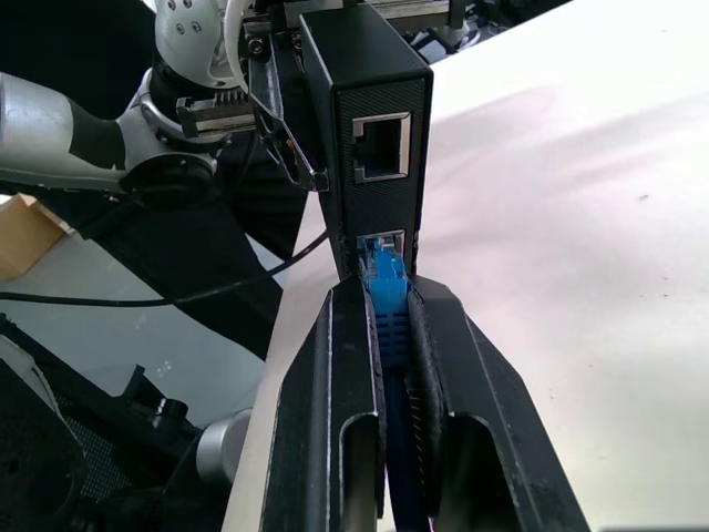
**Question:** What's the distance to the box at (x=370, y=133) from the camera position? Roughly is fine. Reply in plain English.
**Answer:** The box at (x=370, y=133) has a depth from the camera of 8 cm.

**Question:** Report the depth value at the surface at (x=178, y=191). Roughly is fine. Reply in plain English.
**Answer:** Measured from the camera, the surface at (x=178, y=191) is 32 cm away.

**Question:** is the surface at (x=74, y=471) nearer to camera compared to the surface at (x=571, y=376)
**Answer:** no

**Question:** Would the surface at (x=534, y=416) be more than 10 cm from the camera in this shot?
**Answer:** no

**Question:** Give me the depth of the surface at (x=698, y=307). Roughly is fine. Reply in plain English.
**Answer:** In this image, the depth of the surface at (x=698, y=307) is roughly 17 cm.

